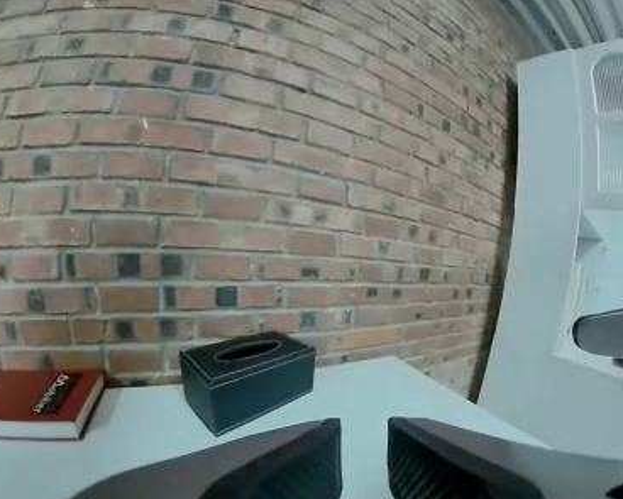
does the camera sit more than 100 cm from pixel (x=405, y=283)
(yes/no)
No
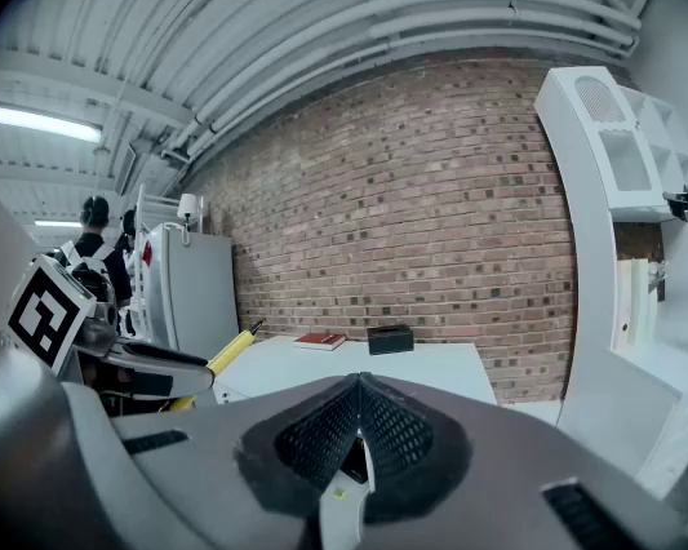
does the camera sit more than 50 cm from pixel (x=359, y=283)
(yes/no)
Yes
